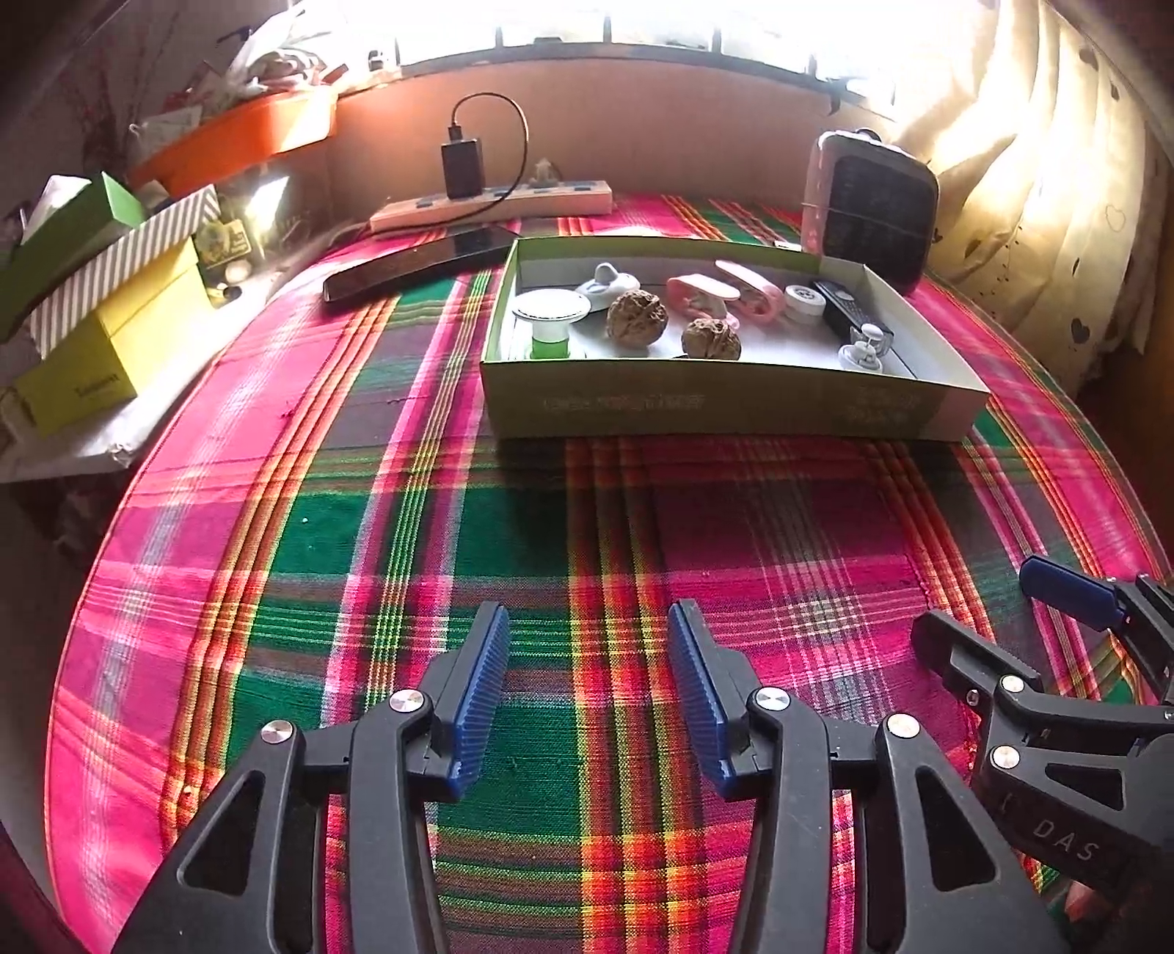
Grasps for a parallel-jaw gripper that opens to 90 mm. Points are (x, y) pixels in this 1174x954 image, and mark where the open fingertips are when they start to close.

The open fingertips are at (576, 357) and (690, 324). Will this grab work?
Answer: No

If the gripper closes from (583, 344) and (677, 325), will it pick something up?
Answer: No

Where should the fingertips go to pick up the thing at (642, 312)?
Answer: [[605, 319], [678, 356]]

